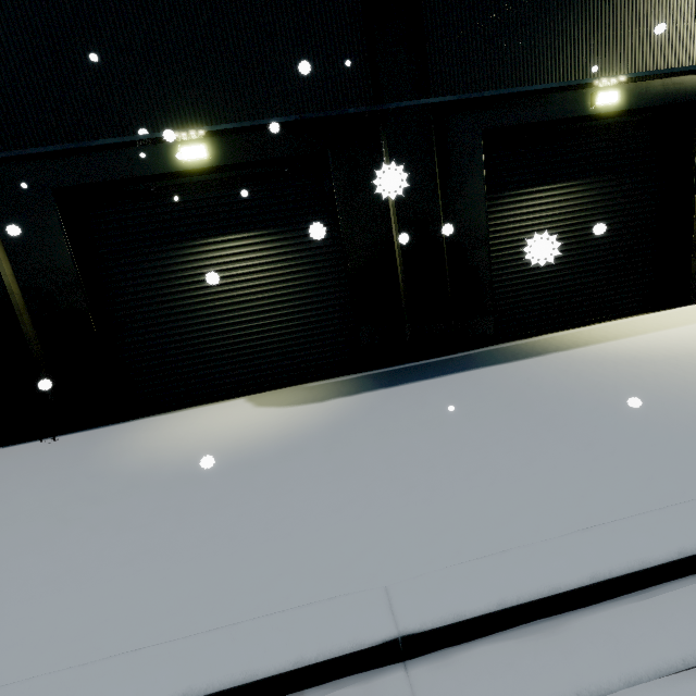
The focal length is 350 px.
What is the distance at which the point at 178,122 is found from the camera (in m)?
6.13

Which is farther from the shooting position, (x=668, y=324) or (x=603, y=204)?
(x=603, y=204)

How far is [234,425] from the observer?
5.71m

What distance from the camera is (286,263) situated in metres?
7.19

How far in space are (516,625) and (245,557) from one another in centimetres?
206

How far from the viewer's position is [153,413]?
24.3ft

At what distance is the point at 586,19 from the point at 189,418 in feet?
35.3

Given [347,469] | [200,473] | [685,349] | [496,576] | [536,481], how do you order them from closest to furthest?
1. [496,576]
2. [536,481]
3. [347,469]
4. [200,473]
5. [685,349]

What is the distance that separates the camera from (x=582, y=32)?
6770 mm

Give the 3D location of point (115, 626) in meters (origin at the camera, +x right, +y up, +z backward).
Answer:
(-1.66, -2.00, -2.49)

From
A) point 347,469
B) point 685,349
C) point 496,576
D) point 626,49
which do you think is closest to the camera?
point 496,576

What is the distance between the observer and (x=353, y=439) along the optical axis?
14.9ft

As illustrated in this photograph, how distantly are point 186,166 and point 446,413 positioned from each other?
6162 mm

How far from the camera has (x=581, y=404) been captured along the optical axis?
4480 millimetres

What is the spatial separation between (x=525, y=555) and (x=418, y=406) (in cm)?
284

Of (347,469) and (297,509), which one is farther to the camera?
(347,469)

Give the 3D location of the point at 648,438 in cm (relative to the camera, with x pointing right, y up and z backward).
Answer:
(305, -92, -353)

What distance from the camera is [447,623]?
2.13m

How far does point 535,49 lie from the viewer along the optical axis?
22.0ft

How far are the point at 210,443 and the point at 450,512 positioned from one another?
3.67m

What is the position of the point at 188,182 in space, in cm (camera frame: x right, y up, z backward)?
(-308, 320, -672)

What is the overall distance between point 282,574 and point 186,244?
6238 mm
